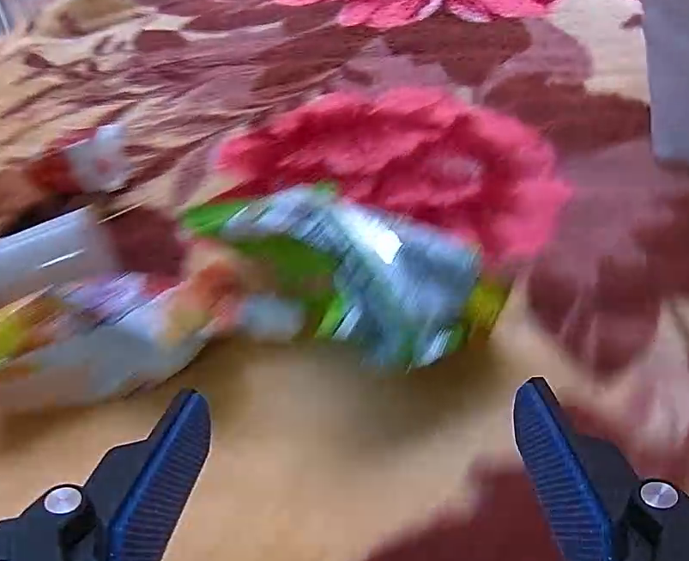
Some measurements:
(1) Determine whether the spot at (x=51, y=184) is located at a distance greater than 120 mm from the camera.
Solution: yep
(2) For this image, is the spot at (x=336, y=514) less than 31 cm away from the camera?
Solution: yep
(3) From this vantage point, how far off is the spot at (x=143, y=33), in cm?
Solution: 45.6 cm
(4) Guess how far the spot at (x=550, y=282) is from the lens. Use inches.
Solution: 9.2 in
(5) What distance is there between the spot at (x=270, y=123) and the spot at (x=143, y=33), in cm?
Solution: 24.4 cm
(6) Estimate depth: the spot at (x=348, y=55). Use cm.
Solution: 37.8 cm
